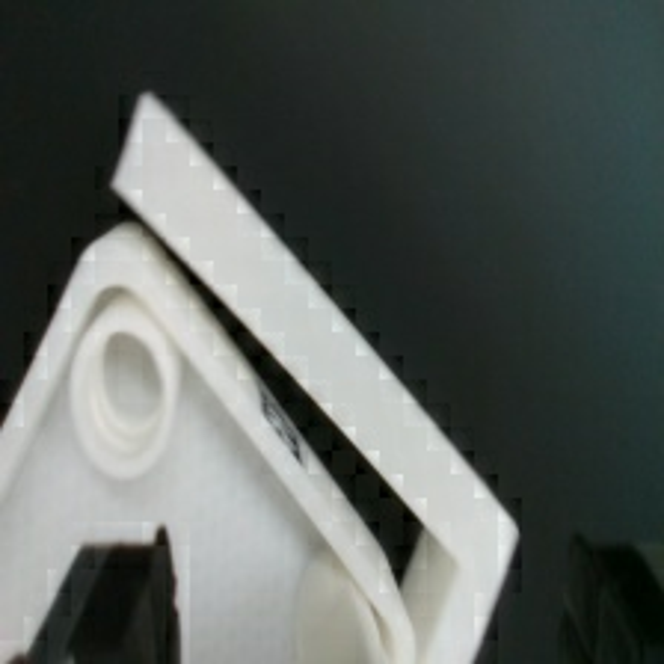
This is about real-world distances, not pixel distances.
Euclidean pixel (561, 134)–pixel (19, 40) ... 225 mm
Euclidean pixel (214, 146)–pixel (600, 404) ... 198 mm
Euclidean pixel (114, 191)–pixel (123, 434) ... 53 mm
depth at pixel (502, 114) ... 210 mm
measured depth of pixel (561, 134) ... 217 mm
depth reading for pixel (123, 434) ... 172 mm
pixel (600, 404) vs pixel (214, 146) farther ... pixel (600, 404)
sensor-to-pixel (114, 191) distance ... 181 mm
